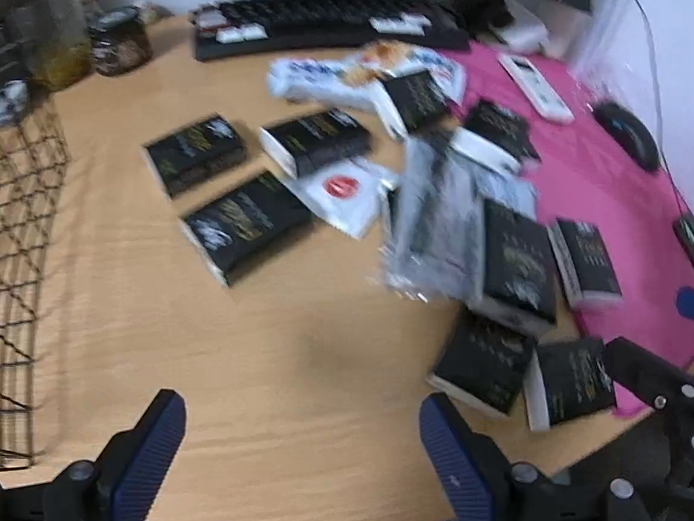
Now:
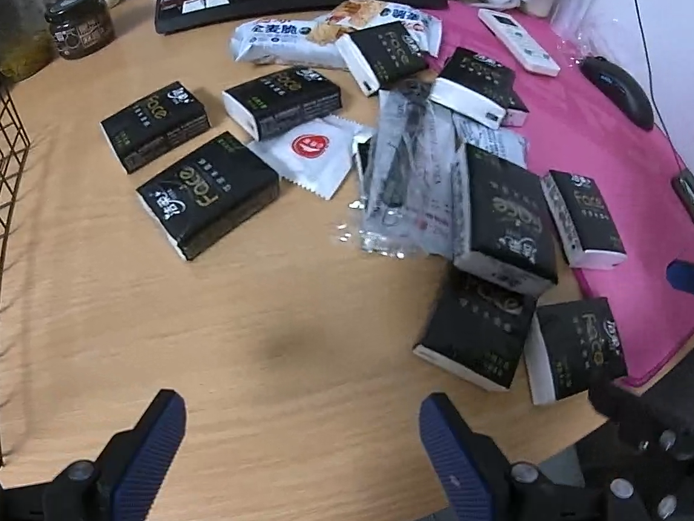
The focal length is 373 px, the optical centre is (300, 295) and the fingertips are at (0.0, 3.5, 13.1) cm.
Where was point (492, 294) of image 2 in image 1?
[499, 333]
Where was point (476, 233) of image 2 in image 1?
[488, 279]
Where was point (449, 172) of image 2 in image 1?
[467, 221]
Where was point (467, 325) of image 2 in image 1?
[475, 359]
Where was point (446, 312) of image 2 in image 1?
[458, 347]
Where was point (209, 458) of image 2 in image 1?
[235, 467]
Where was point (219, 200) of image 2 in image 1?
[262, 236]
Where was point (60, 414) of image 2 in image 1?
[95, 421]
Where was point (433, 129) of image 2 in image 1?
[453, 178]
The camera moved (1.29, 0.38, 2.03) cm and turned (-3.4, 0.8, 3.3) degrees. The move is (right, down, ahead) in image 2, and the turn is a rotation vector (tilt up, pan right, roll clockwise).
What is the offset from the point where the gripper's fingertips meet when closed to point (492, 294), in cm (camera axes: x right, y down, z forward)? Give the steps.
Match in image 1: (499, 333)
Lens distortion: too large to triangulate
Depth by eye: about 16.1 cm
Right of the camera: about 9.1 cm
Down from the camera: about -0.1 cm
From the fingertips = (right, down, depth) - fingertips = (9.1, -0.1, 16.1) - (0.0, 3.5, 13.1) = (9.1, -3.6, 3.0) cm
If I closed now, would that point be between the fingertips? no
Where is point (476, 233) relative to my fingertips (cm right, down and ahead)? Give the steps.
Match in image 1: (488, 279)
Lens distortion: too large to triangulate
Depth by eye: about 13.8 cm
Right of the camera: about 7.1 cm
Down from the camera: about -2.5 cm
From the fingertips = (right, down, depth) - fingertips = (7.1, -2.5, 13.8) - (0.0, 3.5, 13.1) = (7.1, -6.0, 0.7) cm
If I closed now, would that point be between the fingertips? no
